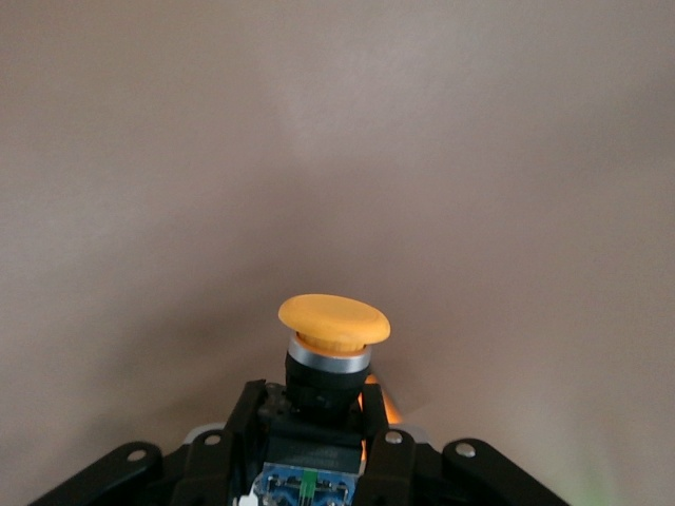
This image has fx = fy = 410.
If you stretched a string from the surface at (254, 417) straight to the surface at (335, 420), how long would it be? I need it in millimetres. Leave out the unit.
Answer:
28
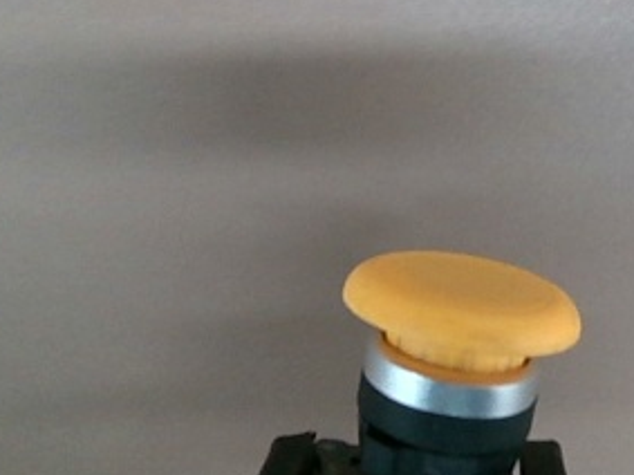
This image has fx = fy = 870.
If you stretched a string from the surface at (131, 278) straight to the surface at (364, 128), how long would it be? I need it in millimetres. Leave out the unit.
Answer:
84
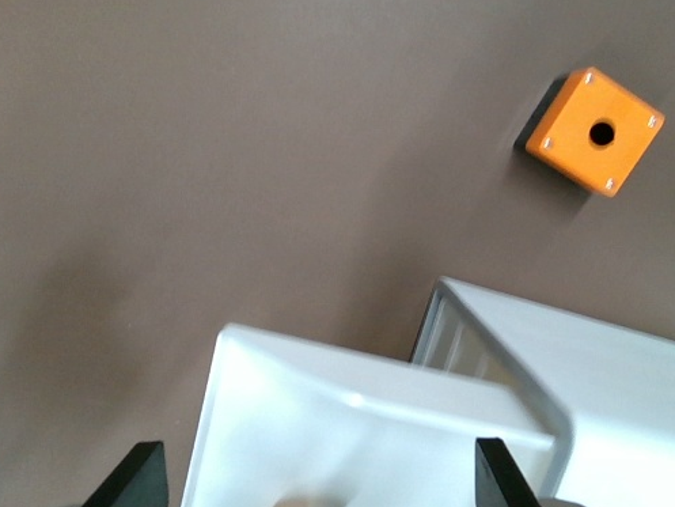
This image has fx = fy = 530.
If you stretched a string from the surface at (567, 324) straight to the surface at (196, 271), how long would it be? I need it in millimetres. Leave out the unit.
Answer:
338
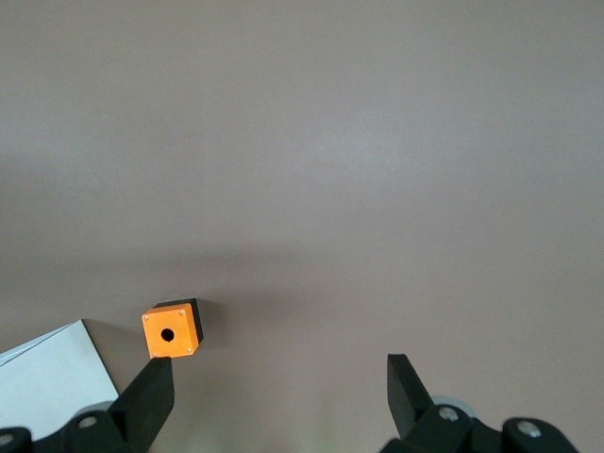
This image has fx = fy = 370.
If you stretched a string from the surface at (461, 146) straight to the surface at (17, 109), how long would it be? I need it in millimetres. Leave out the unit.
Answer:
756
